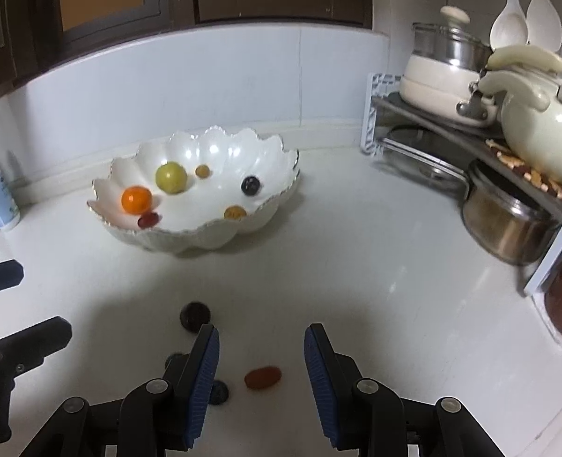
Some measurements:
Input: Note to self: check how much farther point <418, 146> is from the camera than point <44, 324>. A rough figure will do. Don't use digits.
Output: Forty-three centimetres
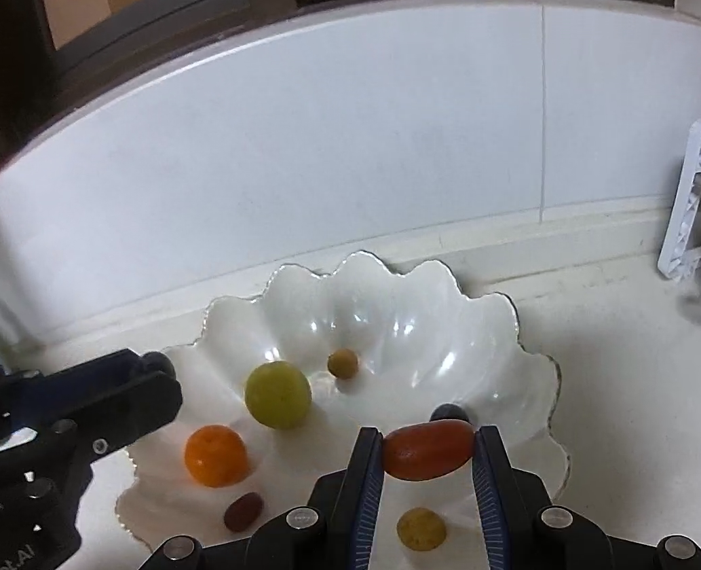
Input: Note to self: check how much farther point <257, 356> is from the camera than point <472, 77>. A rough figure will do. Don't use digits.
Output: Six centimetres
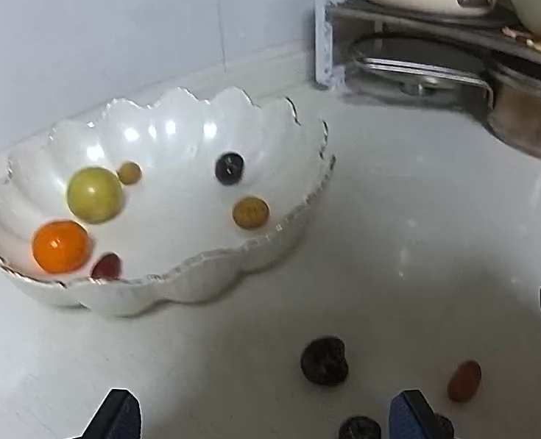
Input: Note to self: check how much farther point <11, 198> is from the camera than point <344, 407>. A rough figure will do. Don't use digits.
Output: Eleven centimetres
